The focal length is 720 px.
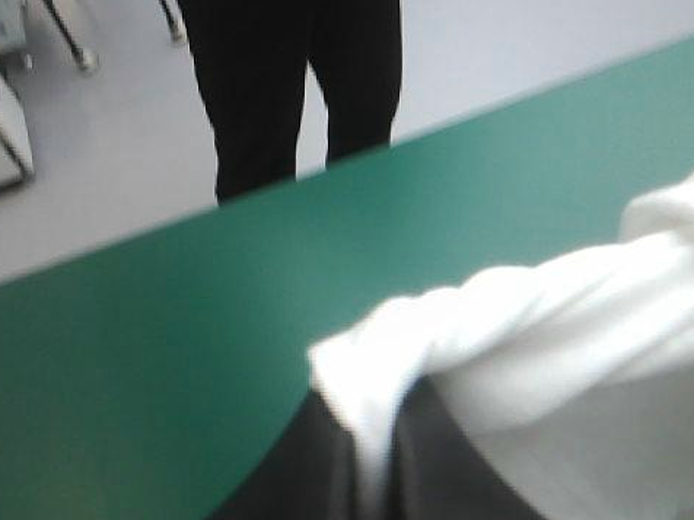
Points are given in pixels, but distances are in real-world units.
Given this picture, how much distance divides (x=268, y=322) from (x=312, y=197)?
0.539 feet

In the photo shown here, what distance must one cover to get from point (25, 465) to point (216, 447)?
16.5 centimetres

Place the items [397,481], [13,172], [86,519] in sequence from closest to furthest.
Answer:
[397,481], [86,519], [13,172]

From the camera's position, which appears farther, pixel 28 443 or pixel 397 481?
pixel 28 443

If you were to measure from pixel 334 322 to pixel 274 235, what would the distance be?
0.14m

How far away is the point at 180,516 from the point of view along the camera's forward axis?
1.855 ft

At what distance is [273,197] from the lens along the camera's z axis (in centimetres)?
78.2

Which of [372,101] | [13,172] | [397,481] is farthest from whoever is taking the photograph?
[13,172]

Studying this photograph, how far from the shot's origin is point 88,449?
0.62 meters

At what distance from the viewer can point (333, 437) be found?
0.09 m

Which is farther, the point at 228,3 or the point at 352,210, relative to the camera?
the point at 228,3

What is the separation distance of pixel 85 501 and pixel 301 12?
0.76m

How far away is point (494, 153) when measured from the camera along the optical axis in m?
0.76

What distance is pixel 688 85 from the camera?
2.511 feet

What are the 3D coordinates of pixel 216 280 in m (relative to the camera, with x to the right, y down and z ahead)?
(-0.128, 0.020, 0.718)

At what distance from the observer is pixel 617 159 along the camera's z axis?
71.7 cm

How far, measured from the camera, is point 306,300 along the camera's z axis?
0.68 metres

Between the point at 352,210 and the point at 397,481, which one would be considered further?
the point at 352,210

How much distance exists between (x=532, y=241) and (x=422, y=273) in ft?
0.36

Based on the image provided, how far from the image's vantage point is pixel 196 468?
0.59m

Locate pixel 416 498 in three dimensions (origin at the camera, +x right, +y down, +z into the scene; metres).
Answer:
(0.007, 0.025, 0.077)

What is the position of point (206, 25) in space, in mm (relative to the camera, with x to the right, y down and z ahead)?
(-211, -353, 1072)

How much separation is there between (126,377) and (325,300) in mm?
190
